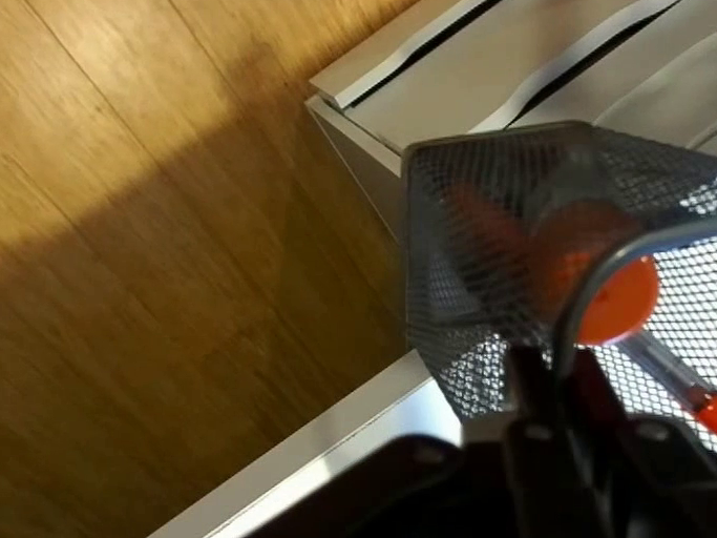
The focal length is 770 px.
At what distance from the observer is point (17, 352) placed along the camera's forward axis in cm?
105.4

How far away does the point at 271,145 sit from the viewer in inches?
41.19

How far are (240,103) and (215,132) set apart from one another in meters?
0.050

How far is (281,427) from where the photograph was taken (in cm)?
119.4

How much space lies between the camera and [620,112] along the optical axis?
0.542 metres

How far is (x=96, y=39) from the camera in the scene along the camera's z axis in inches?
37.43

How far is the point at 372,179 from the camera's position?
2.914 feet

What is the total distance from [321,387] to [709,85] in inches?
31.80

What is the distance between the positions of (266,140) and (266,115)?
0.033m

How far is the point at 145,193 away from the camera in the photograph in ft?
3.360

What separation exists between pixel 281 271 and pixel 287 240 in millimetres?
47

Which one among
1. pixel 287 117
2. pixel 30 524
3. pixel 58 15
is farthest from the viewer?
pixel 30 524

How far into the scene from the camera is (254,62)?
1.006 meters

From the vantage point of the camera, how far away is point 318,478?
1.342 feet

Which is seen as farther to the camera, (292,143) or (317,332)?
(317,332)

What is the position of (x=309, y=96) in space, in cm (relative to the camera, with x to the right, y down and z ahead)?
(-6.4, -22.7, 103.8)

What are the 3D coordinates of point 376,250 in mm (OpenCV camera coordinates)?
(27, -26, 1136)

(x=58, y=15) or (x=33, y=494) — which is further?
(x=33, y=494)

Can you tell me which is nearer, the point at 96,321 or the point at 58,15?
the point at 58,15

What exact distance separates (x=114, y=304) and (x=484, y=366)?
94.0 cm

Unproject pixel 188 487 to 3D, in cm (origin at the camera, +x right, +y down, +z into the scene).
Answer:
(-26.1, 33.6, 118.9)

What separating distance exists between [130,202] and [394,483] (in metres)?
0.965

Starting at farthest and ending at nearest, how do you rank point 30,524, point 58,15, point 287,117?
1. point 30,524
2. point 287,117
3. point 58,15
